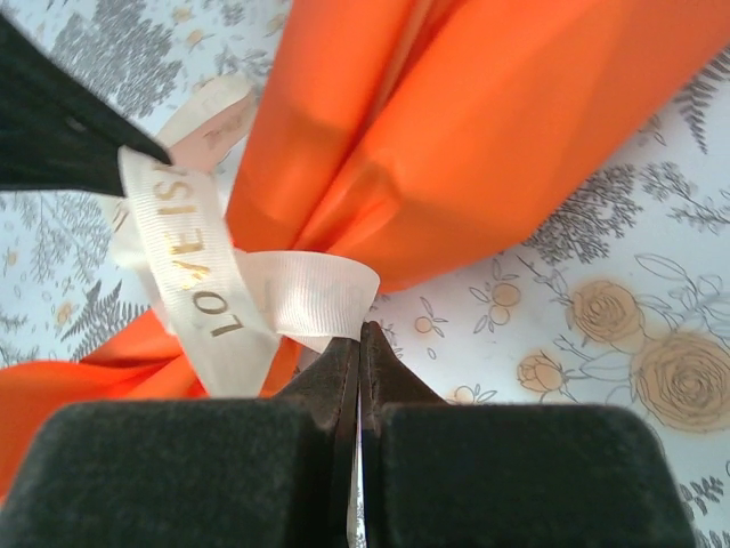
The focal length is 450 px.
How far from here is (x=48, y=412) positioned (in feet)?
0.67

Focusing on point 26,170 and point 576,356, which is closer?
point 26,170

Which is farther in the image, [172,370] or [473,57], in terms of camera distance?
[172,370]

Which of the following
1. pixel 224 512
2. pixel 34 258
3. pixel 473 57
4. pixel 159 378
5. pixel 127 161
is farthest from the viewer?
pixel 34 258

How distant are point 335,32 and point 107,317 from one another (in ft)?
0.77

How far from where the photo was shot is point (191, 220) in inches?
4.79

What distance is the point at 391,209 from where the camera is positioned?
17.4cm

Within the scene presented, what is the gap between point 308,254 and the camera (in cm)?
13.2

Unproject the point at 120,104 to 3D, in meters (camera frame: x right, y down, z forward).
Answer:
(-0.186, -0.126, 0.335)

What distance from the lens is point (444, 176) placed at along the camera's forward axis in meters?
0.17

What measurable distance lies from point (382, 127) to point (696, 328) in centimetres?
15.4

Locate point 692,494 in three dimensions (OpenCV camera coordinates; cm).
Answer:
(12.7, 8.7, 17.4)

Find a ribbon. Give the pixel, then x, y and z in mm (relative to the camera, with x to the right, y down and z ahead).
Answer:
(308,291), at (-17, 6, 127)

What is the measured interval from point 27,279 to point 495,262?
33.3cm

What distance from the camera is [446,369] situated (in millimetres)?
215

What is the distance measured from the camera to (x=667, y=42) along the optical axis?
166 mm

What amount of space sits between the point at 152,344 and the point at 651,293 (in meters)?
0.23

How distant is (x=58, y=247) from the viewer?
12.79 inches
